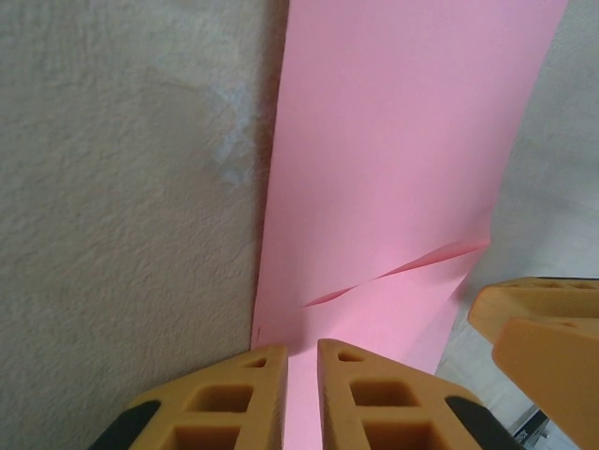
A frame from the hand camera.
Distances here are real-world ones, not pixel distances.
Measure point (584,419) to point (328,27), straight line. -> Close to 107 millimetres.
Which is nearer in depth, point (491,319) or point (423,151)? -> Point (423,151) is nearer the lens.
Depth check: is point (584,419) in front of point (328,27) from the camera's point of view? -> no
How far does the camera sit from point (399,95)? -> It's about 80 millimetres away.
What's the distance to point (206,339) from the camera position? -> It's roughly 76 millimetres from the lens.
